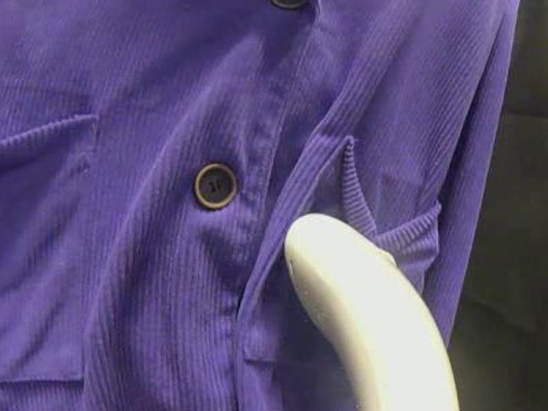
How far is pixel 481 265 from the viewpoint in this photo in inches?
26.01

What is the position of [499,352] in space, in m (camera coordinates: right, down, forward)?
(0.328, 0.240, 0.565)

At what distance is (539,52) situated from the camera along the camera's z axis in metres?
0.709

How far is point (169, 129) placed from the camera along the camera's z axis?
0.186 m

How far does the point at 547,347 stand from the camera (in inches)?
19.60

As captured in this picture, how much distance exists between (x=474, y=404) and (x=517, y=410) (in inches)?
3.13

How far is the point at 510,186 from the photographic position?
0.664 m

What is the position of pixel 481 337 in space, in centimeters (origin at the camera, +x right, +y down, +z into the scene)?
(31.5, 22.5, 60.6)

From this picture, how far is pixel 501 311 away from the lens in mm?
591

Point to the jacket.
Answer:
[96, 228]

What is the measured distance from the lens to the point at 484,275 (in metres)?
0.646

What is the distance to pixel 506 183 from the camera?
2.210 ft
